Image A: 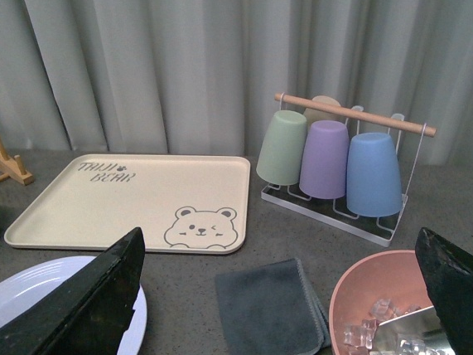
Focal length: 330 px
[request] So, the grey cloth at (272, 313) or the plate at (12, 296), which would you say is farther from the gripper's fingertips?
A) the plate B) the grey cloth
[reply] A
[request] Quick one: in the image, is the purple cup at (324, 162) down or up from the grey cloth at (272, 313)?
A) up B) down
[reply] A
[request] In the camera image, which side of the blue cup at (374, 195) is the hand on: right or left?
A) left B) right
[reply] A
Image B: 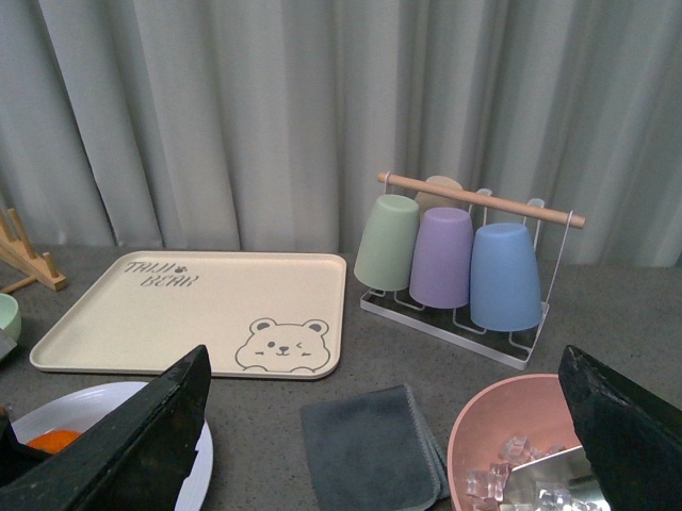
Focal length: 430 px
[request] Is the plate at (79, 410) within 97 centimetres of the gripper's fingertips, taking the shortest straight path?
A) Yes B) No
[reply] A
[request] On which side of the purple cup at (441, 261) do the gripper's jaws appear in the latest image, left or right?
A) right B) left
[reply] B
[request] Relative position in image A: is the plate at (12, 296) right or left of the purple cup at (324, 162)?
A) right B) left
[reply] B
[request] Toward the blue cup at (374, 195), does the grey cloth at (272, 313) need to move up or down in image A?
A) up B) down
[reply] A
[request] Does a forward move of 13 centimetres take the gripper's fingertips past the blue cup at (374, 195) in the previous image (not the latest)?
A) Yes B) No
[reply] B
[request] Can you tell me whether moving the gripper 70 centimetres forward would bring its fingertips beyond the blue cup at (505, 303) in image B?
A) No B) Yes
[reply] B
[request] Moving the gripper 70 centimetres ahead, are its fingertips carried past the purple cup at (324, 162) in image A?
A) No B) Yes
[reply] B
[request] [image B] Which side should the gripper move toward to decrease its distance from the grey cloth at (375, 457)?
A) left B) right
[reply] B
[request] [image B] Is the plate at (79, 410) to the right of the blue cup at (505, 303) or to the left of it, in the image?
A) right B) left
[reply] B
